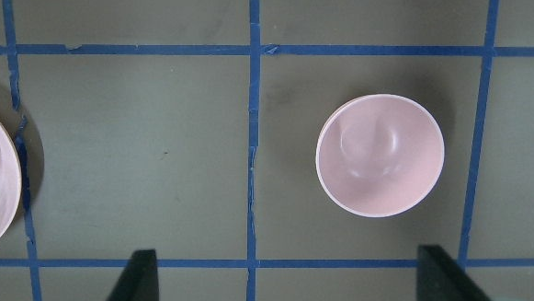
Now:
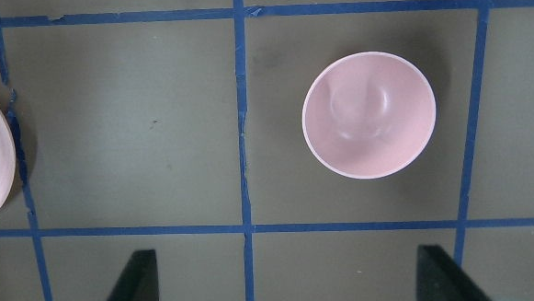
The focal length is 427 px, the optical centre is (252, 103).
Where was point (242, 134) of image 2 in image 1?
[251, 169]
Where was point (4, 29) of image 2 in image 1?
[20, 56]
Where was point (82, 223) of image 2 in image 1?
[83, 254]
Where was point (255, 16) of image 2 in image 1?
[271, 54]
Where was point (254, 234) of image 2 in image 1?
[257, 269]
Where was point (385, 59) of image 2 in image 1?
[396, 101]
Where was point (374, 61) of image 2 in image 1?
[385, 102]
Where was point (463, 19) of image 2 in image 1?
[468, 66]
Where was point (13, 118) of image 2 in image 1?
[21, 144]
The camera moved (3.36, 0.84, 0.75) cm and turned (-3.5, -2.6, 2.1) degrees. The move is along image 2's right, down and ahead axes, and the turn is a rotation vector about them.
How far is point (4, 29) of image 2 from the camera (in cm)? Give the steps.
Same point in image 1: (20, 56)
Lens distortion: small
Without the rotation = (20, 56) rotated by (3.5, 2.6, -2.1) degrees = (41, 39)
Shift in x = 41 - 4 = 37 px
Pixels from centre = 41 - 252 = -211 px
Depth = (focal length · move right - pixels from centre · move ahead) / shift = (427 · 3.36 - (-211) · 0.75) / 37 = (1434.72 - (-158.25)) / 37 = 1592.97 / 37 = 43.1 cm
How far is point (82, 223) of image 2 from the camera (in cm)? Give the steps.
Same point in image 1: (83, 254)
Lens distortion: small
Without the rotation = (83, 254) rotated by (3.5, 2.6, -2.1) degrees = (113, 229)
Shift in x = 113 - 82 = 31 px
Pixels from centre = 113 - 252 = -139 px
Depth = (focal length · move right - pixels from centre · move ahead) / shift = (427 · 3.36 - (-139) · 0.75) / 31 = (1434.72 - (-104.25)) / 31 = 1538.97 / 31 = 49.6 cm
